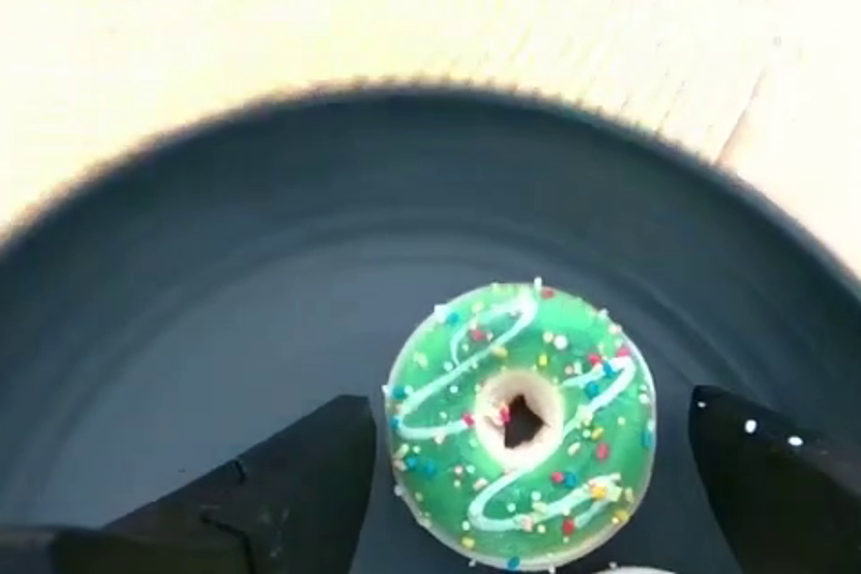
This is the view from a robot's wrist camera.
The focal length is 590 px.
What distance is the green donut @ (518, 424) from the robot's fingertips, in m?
The green donut @ (518, 424) lies roughly 0.009 meters from the fingertips.
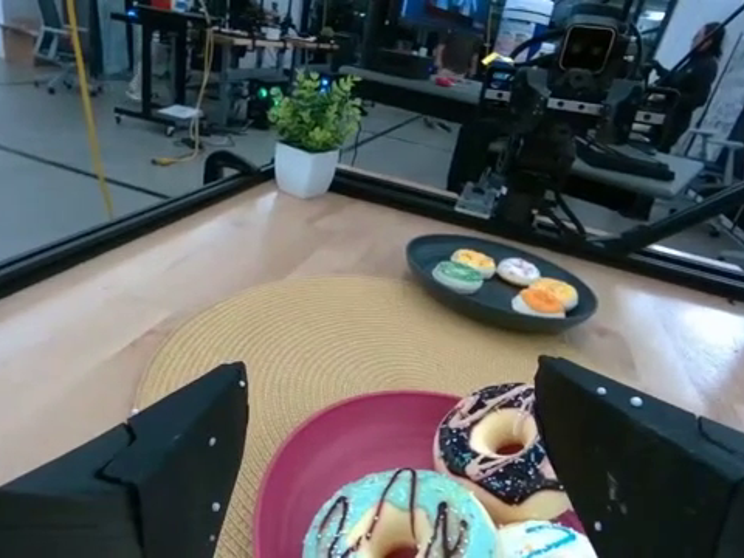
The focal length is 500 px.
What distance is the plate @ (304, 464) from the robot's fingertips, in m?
The plate @ (304, 464) lies roughly 0.180 meters from the fingertips.
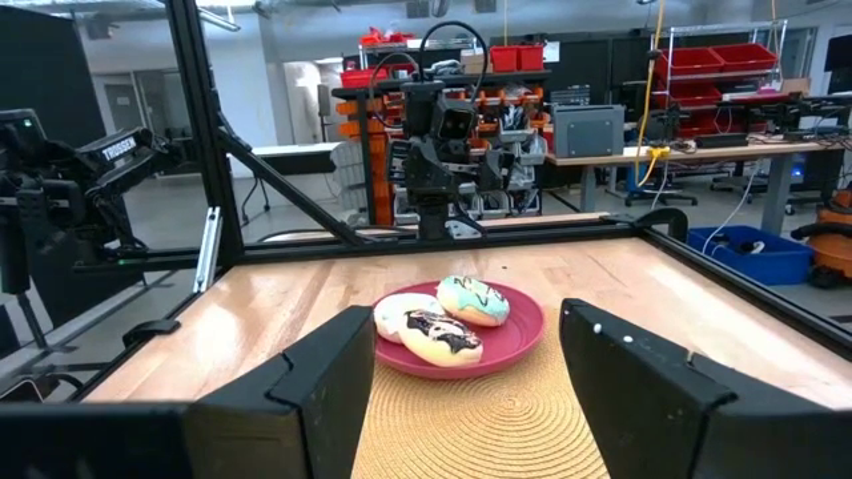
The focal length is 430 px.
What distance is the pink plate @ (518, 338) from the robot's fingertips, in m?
The pink plate @ (518, 338) lies roughly 0.348 meters from the fingertips.
